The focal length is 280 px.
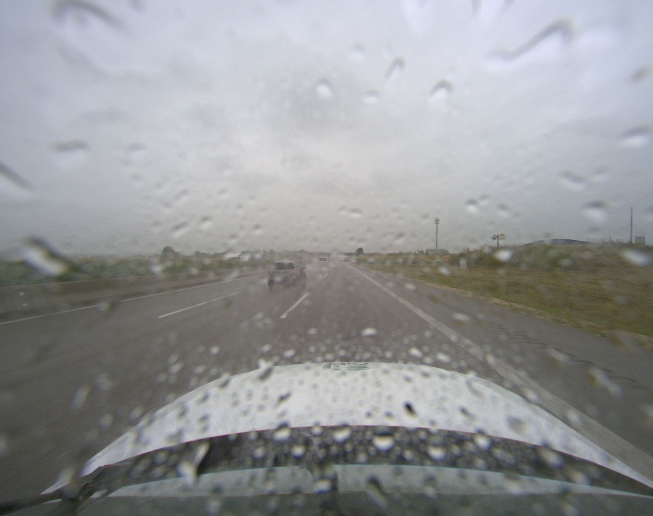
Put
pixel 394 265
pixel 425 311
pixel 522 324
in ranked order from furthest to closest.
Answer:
pixel 394 265 → pixel 425 311 → pixel 522 324

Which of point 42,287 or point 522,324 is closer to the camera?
point 522,324

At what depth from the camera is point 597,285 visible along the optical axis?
11805 millimetres

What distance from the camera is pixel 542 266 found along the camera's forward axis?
2726cm

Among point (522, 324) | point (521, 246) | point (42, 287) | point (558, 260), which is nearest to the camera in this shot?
point (522, 324)

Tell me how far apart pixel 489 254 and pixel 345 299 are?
46.7m

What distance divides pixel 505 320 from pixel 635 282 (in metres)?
13.1

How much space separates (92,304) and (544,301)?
17108 millimetres

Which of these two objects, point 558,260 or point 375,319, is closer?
point 375,319

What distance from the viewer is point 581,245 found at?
30241 mm

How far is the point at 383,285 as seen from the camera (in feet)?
51.6

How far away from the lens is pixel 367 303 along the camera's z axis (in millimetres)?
9130

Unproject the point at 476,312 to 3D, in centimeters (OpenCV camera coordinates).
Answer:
(415, 149, 739)

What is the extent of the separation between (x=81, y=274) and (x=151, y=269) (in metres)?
4.10

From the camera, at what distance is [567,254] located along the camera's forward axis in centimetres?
2507

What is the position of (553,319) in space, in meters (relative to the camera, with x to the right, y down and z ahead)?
(5.71, 1.51, 6.60)

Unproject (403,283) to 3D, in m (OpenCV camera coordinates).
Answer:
(4.82, 1.54, 16.83)

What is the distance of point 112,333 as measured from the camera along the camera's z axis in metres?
5.85

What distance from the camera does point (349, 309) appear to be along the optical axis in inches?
327

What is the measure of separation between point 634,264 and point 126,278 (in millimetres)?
35743

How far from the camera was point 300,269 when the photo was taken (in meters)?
16.3

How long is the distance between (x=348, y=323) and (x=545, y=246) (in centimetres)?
3976

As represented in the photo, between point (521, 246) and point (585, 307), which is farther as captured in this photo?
point (521, 246)
